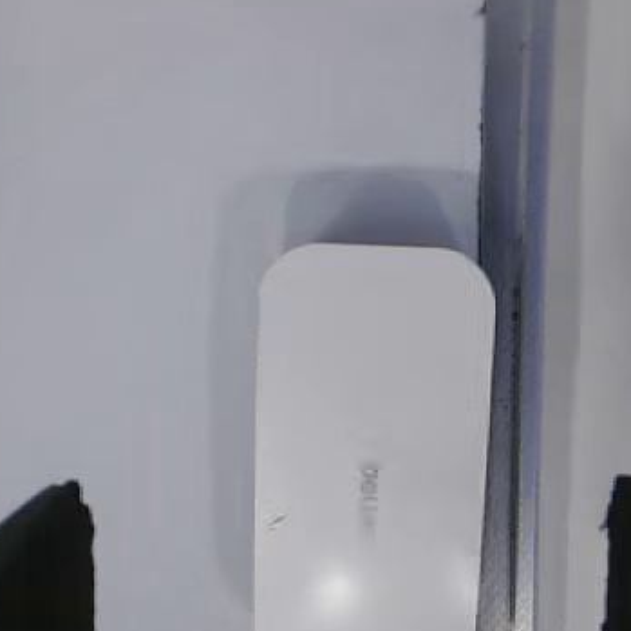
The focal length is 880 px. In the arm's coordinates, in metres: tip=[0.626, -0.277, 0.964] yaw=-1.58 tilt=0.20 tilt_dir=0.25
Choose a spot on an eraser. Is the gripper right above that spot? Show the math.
Eraser: pixel (366, 474)
Going straight down, the gripper lands at: (359, 342)
Offset right in the image ≈ 0.002 m
Offset up in the image ≈ -0.037 m
Image right, in the arm's axes = (cos(yaw), sin(yaw)) = (cos(-1.58), sin(-1.58)) = (-0.009, -1.000)
Image up, in the arm's axes = (-sin(yaw), cos(yaw)) = (1.000, -0.009)
Move = offset right · image right + offset up · image up = 0.002 · (-0.009, -1.000) + (-0.037) · (1.000, -0.009) = (-0.037, -0.002) m
New position = tip + move = (0.626, -0.277) + (-0.037, -0.002) = (0.589, -0.279) m
Distance to move = √((-0.037)² + (-0.002)²) = 0.037 m
Lined up (within 0.02 m)? 0.037 ≥ 0.02, so no
